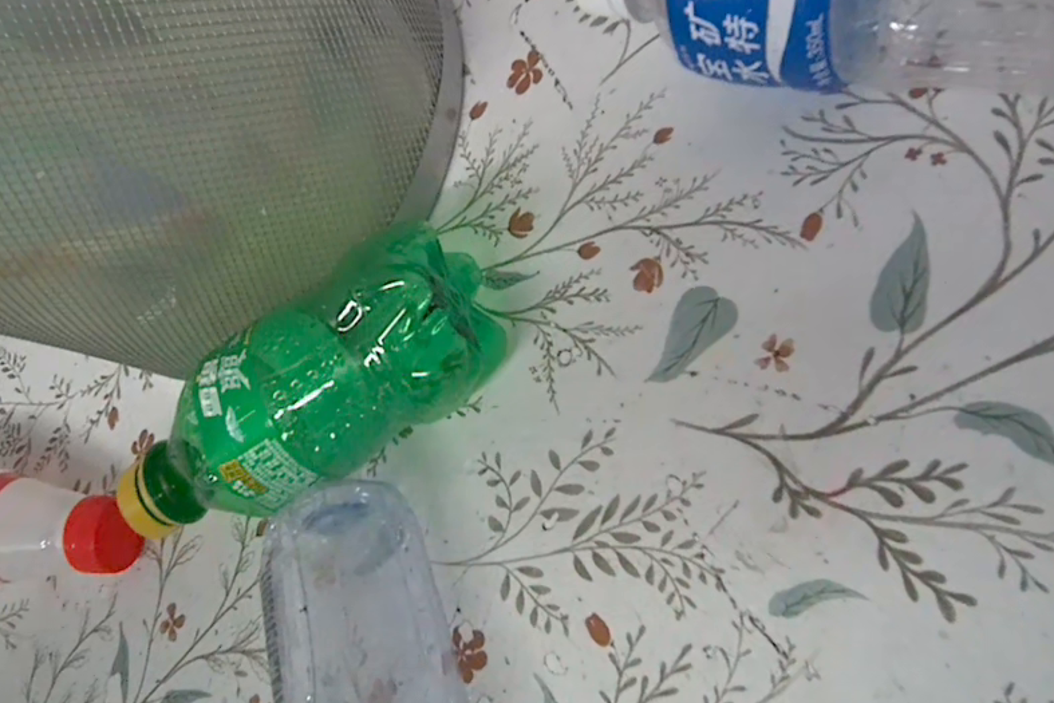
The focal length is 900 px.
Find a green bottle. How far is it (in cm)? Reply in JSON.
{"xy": [372, 359], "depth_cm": 29.3}
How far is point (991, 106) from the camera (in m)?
0.253
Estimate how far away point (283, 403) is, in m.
0.297
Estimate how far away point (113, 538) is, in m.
0.384
